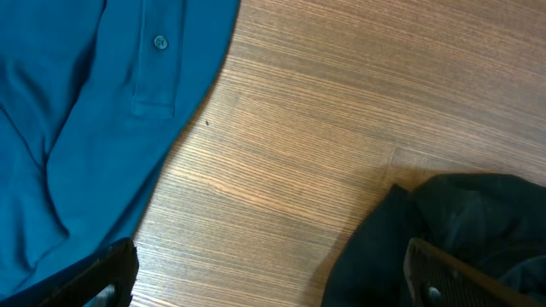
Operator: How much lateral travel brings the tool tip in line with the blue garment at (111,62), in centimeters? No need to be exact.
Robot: About 14cm to the left.
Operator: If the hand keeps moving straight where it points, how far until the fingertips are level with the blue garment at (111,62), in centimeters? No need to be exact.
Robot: Close to 18cm.
